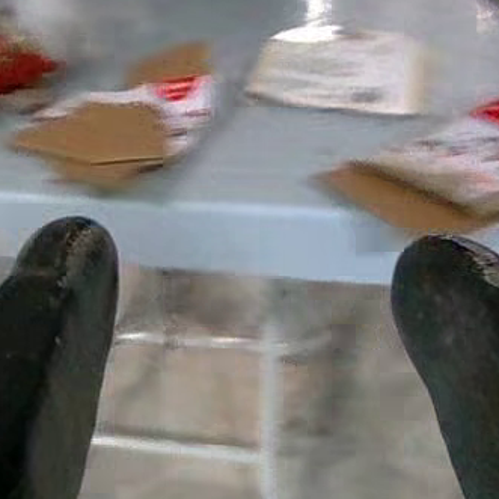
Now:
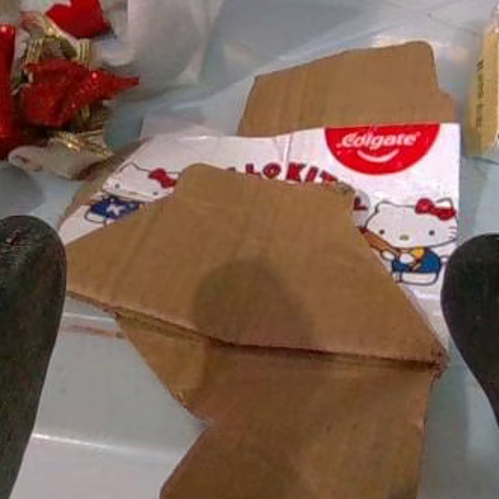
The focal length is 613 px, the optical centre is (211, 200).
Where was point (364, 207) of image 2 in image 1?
[162, 115]
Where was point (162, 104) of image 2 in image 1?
[78, 81]
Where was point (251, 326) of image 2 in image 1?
[96, 153]
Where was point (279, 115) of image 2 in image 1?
[135, 80]
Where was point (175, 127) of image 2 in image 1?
[83, 91]
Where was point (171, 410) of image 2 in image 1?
[58, 181]
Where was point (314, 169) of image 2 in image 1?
[145, 102]
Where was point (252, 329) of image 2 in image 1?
[96, 153]
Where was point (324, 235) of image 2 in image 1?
[138, 123]
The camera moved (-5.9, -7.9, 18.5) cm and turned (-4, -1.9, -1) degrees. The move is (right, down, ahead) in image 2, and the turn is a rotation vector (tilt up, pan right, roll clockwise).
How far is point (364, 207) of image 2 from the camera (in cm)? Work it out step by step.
Match in image 1: (162, 115)
Lens distortion: small
Without the rotation = (162, 115) rotated by (4, 1.9, 1) degrees = (184, 70)
Disparity in x = 184 - 364 = -180 px
Pixels from centre = 184 - 211 = -27 px
Depth = (focal length × move right - pixels from centre × move ahead) / disparity = (613 × (-5.9) - (-27) × 18.5) / (-180) = (-3616.7 - (-499.5)) / (-180) = -3117.2 / (-180) = 17.3 cm
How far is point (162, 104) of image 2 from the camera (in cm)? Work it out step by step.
Match in image 1: (78, 81)
Lens distortion: small
Without the rotation = (78, 81) rotated by (4, 1.9, 1) degrees = (100, 35)
Disparity in y = 35 - 104 = -69 px
Pixels from centre = 35 - 200 = -165 px
Depth = (focal length × move down - pixels from centre × move ahead) / disparity = (613 × (-7.9) - (-165) × 18.5) / (-69) = (-4842.7 - (-3052.5)) / (-69) = -1790.2 / (-69) = 25.9 cm
